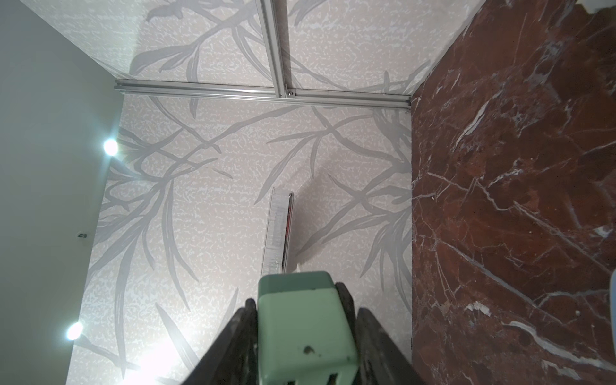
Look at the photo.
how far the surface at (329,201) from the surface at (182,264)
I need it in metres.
0.482
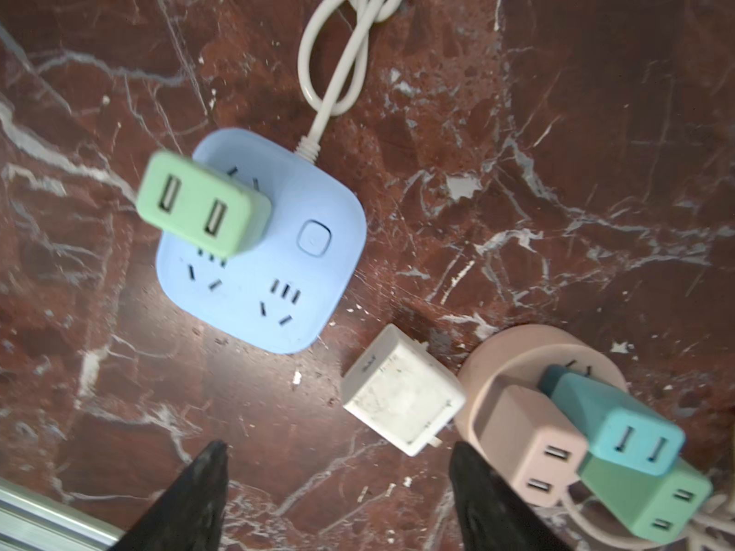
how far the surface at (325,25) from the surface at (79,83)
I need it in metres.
0.140
